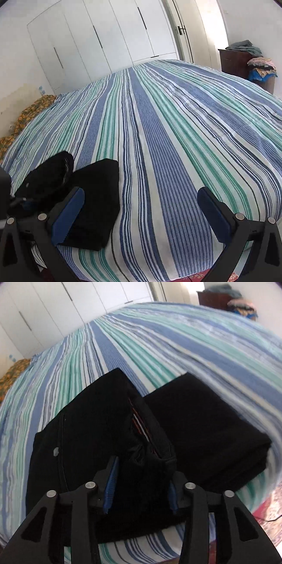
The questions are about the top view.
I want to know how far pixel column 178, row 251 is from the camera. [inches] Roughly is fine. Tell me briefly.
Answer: The distance from the camera to pixel column 178, row 251 is 5 in.
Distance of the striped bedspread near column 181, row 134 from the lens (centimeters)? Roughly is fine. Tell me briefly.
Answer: Looking through the camera, the striped bedspread near column 181, row 134 is about 31 cm away.
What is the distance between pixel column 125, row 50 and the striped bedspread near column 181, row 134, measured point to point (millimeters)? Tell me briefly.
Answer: Pixel column 125, row 50 and the striped bedspread near column 181, row 134 are 2217 mm apart.
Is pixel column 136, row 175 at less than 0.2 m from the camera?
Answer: No.
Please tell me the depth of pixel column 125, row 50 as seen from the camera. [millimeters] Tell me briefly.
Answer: The camera is separated from pixel column 125, row 50 by 1877 mm.
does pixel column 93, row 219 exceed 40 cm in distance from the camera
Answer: No.
